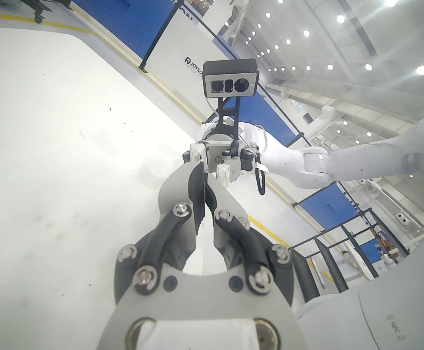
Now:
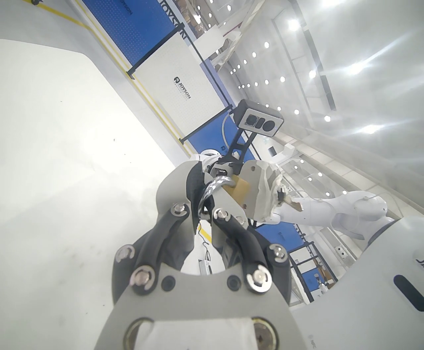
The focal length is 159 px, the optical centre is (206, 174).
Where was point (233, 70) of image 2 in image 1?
[248, 39]
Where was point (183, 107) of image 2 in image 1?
[199, 88]
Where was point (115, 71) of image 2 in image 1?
[127, 68]
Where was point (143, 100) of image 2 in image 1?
[159, 91]
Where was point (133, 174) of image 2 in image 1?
[135, 141]
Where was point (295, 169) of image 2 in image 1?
[339, 133]
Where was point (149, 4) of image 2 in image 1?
out of view
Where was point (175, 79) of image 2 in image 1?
[186, 59]
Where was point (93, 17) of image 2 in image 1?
[96, 21]
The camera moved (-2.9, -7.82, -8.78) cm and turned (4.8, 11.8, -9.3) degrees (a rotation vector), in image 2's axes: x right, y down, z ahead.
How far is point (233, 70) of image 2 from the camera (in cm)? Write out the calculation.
Match in image 1: (248, 39)
Lens distortion: too large to triangulate
Estimated depth: about 841.1 cm
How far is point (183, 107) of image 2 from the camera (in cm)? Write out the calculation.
Match in image 1: (199, 88)
Lens distortion: small
With the camera's turn undone = (199, 88) rotated by (-4.8, -11.8, 9.3) degrees = (179, 100)
Shift in y = 100 - 107 = -7 px, too small to triangulate
Estimated depth: about 288.4 cm
